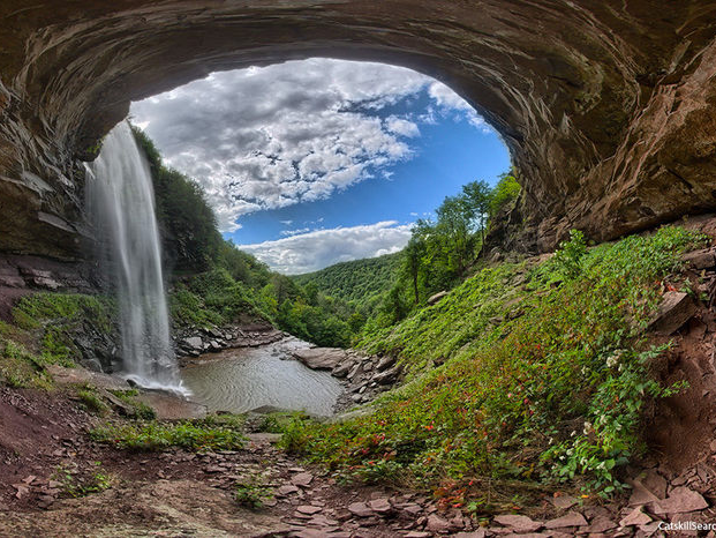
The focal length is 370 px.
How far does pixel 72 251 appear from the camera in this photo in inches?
683

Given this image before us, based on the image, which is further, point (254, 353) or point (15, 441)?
point (254, 353)

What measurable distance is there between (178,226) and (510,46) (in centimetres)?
3000

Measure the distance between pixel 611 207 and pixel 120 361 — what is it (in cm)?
2041

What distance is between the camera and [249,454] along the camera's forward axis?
6.40 meters

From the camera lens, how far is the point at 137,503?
3.83 m

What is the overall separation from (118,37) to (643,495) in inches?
493

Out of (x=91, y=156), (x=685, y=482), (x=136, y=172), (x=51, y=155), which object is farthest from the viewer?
(x=136, y=172)

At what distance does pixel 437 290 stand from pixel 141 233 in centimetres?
2226

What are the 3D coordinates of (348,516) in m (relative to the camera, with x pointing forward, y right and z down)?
(3.81, -0.10, 2.57)

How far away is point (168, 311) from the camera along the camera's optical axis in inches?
1054

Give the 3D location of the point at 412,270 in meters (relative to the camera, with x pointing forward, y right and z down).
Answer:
(32.61, 4.76, 0.17)

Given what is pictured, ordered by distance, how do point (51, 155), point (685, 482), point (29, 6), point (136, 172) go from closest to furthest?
1. point (685, 482)
2. point (29, 6)
3. point (51, 155)
4. point (136, 172)

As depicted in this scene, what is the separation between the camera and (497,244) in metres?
24.5

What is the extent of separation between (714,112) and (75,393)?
13337 mm

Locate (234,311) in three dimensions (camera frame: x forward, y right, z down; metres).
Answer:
(34.44, -11.69, 4.00)

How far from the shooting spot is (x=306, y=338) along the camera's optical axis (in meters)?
44.6

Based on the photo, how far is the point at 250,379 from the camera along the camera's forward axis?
18.8m

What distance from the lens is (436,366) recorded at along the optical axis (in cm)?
1201

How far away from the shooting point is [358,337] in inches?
1382

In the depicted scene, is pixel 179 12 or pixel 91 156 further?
pixel 91 156

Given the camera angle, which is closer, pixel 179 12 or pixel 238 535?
pixel 238 535

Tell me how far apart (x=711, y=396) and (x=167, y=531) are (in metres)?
5.18
